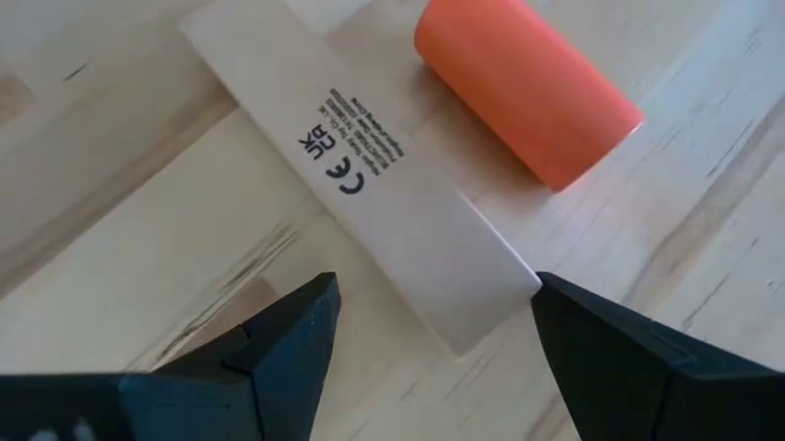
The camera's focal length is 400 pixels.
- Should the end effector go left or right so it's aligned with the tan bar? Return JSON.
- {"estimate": "left"}
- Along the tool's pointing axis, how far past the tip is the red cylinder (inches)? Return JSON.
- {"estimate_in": 0.2}
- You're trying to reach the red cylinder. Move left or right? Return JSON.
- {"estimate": "right"}
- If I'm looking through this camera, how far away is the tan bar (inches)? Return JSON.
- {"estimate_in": 4.1}
